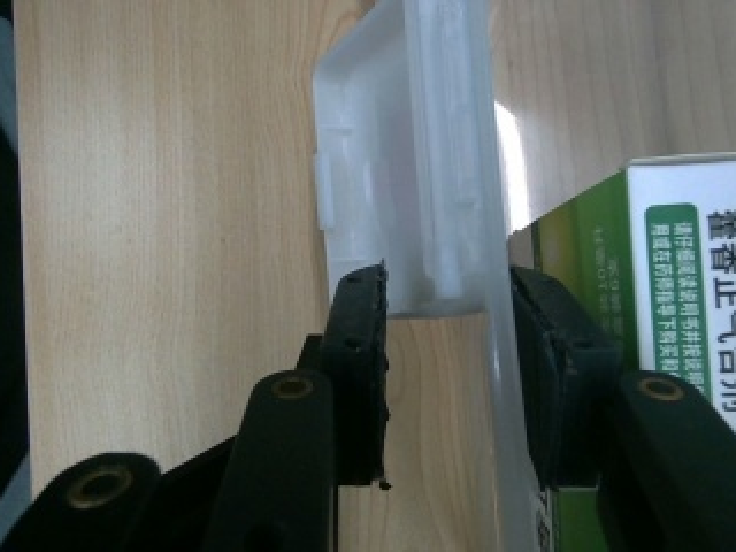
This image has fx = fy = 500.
Find a white latch and give the pixel.
Answer: (422, 148)
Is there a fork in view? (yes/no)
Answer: No
Distance of the surface at (17, 63) from the lens? Roughly is fine. Spell it out.
Answer: Twenty centimetres
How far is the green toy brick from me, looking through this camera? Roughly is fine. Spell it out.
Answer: No green toy brick in view
